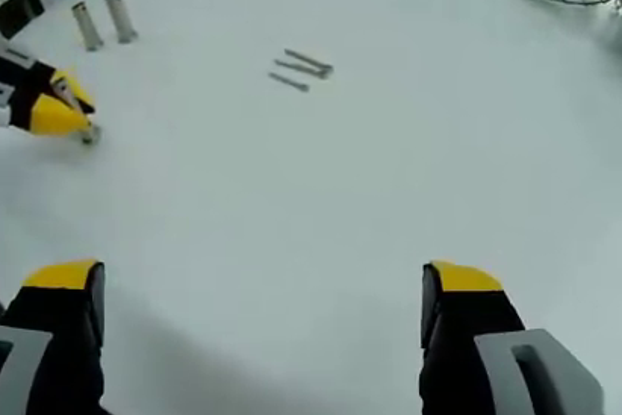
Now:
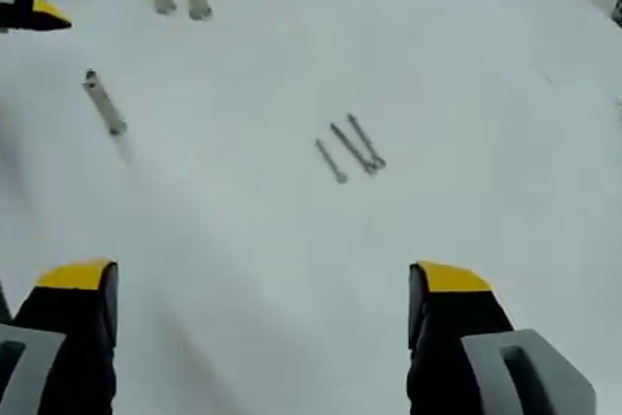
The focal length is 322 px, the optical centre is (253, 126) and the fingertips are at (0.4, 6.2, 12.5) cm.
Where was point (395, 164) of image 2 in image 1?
[339, 66]
